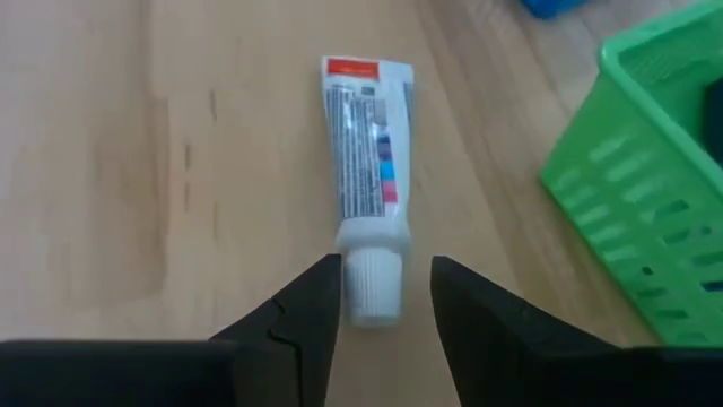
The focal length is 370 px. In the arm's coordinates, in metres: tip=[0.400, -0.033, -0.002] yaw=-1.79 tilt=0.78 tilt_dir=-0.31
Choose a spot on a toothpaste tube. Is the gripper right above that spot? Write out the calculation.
Toothpaste tube: pixel (364, 249)
Going straight down, the gripper lands at: (394, 269)
Gap right in the picture ≈ -0.009 m
Gap up in the picture ≈ 0.004 m
Picture right, in the arm's axes = (cos(yaw), sin(yaw)) = (cos(-1.79), sin(-1.79)) = (-0.217, -0.976)
Picture up, in the arm's axes = (-sin(yaw), cos(yaw)) = (0.976, -0.217)
Move = gap right × picture right + gap up × picture up = -0.009 × (-0.217, -0.976) + 0.004 × (0.976, -0.217) = (0.006, 0.008) m
Target = tip + move = (0.400, -0.033) + (0.006, 0.008) = (0.406, -0.025) m
Distance to move = √(0.006² + 0.008²) = 0.010 m
Lined up (within 0.02 m)? 0.010 < 0.02, so yes
